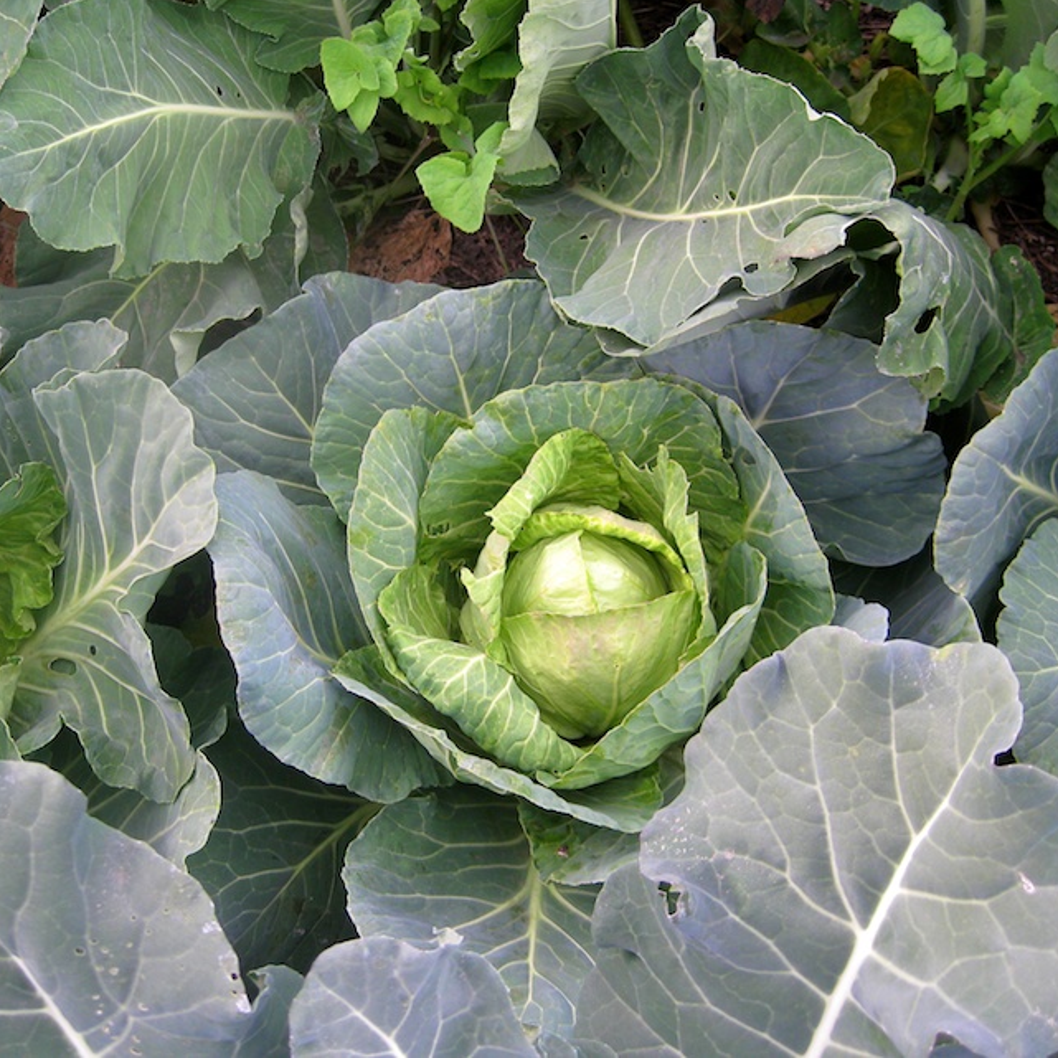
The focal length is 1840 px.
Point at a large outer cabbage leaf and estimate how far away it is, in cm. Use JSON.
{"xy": [98, 542], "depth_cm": 123.1}
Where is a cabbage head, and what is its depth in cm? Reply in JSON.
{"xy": [576, 575], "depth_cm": 115.6}
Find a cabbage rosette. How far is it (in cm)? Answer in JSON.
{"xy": [491, 550], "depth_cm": 117.2}
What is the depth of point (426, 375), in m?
1.255
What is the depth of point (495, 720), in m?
1.144
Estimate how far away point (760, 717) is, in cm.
100.1
